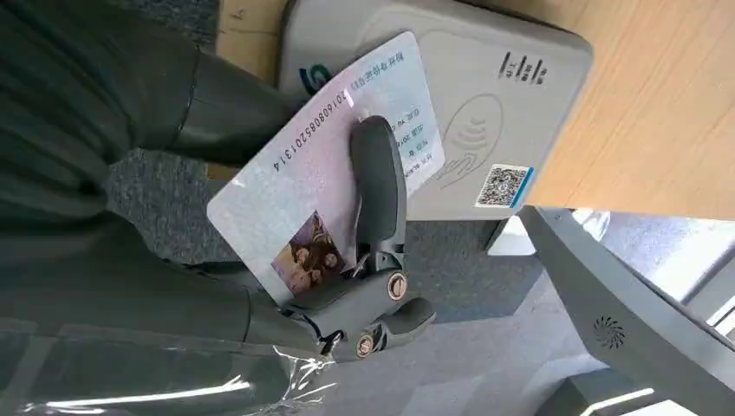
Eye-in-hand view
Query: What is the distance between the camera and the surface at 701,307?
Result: That's 88.2 in.
